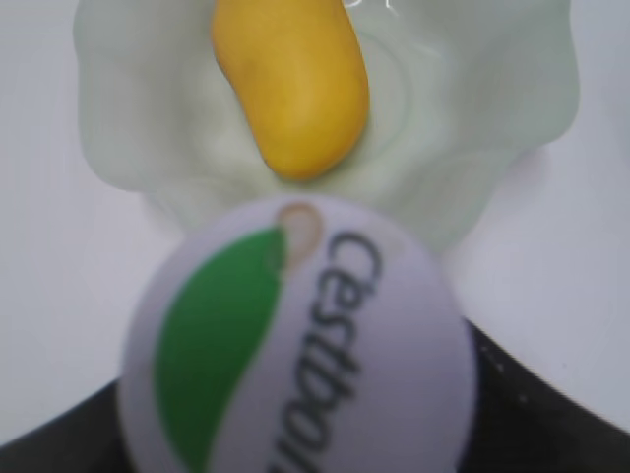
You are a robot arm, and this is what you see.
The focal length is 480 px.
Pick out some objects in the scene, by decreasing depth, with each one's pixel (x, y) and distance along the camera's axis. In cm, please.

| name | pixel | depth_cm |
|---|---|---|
| translucent green bowl | [460, 89] | 22.2 |
| yellow toy fruit | [295, 69] | 18.8 |

